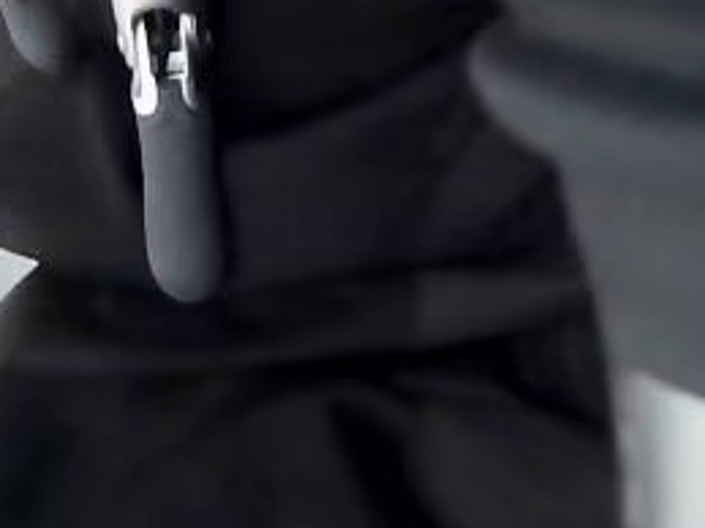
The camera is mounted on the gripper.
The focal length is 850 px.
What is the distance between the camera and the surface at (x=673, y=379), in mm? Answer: Maybe 69 millimetres.
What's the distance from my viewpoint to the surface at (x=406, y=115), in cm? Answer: About 14.3 centimetres from the camera.
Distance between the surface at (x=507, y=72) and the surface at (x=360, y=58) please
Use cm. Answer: Somewhere around 7.9 centimetres.
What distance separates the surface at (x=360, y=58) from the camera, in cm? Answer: Looks like 14.1 centimetres.
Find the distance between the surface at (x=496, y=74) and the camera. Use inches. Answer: I'd say 2.6 inches.
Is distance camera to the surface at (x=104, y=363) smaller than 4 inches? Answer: No.
